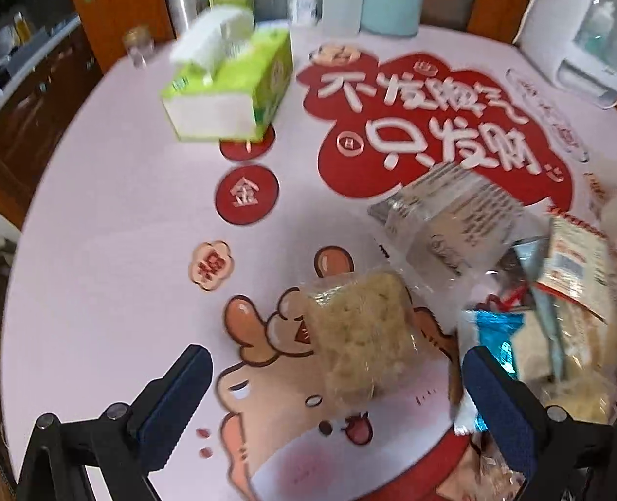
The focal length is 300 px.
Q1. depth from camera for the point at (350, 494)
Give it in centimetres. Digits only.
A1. 14.2

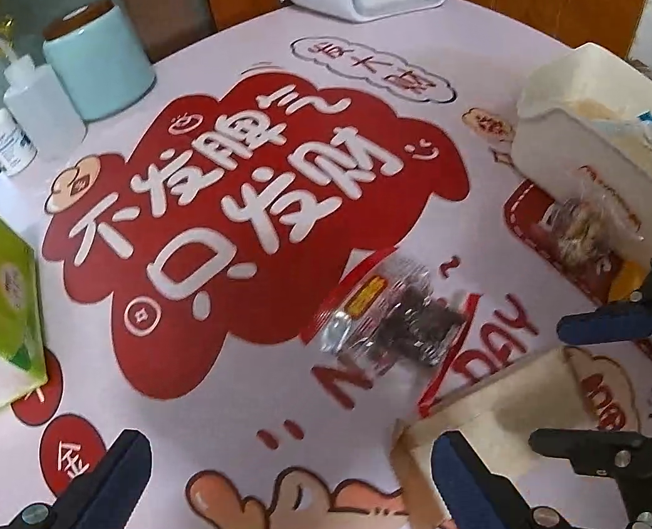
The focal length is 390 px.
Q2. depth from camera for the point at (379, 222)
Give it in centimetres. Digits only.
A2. 26.4

